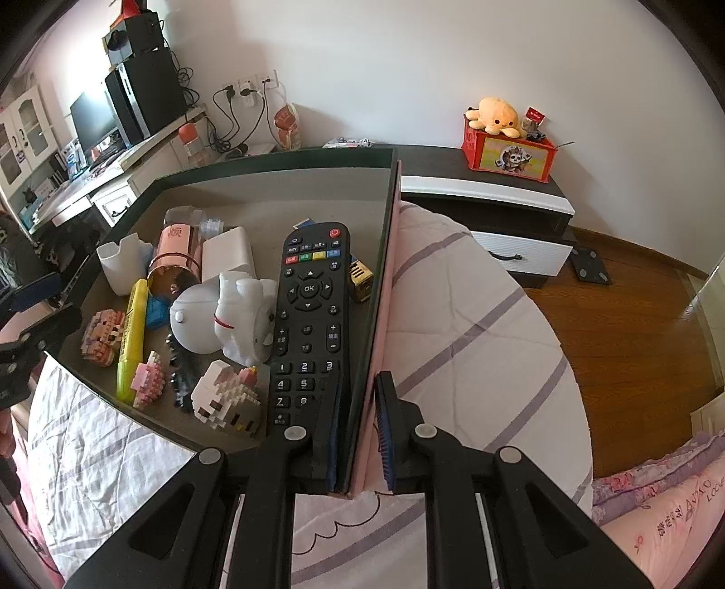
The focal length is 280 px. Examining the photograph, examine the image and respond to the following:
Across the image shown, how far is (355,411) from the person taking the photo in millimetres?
91

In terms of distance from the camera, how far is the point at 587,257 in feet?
3.493

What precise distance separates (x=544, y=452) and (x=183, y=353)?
22.8 centimetres

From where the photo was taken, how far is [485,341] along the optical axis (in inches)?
6.19

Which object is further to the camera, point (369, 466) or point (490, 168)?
point (490, 168)

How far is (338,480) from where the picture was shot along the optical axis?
0.261 feet

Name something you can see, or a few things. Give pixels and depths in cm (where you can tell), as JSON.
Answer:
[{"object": "matt black plastic remote control", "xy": [313, 317], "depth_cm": 14.6}, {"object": "glossy pink metallic can", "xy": [175, 263], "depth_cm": 16.7}, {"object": "glossy white ceramic-looking figurine", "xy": [245, 317], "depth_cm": 13.2}, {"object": "shiny brown wooden floor", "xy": [635, 326]}]

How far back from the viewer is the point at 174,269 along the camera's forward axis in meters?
0.168

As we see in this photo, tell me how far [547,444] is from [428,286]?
0.128 meters

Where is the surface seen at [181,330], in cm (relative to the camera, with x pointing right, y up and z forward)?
(-9.8, -1.1, 13.3)

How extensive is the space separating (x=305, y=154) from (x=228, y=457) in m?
0.232

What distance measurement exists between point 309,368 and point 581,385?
43.04 inches

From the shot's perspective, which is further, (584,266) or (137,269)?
(584,266)

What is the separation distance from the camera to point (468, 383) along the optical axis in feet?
0.474

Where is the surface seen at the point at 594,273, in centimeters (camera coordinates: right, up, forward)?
(118.2, 18.1, 100.6)

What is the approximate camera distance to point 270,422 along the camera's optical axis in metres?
0.126

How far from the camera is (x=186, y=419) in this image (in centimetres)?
14.1

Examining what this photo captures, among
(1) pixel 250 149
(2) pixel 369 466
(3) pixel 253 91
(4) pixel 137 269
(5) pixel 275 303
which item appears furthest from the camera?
(1) pixel 250 149
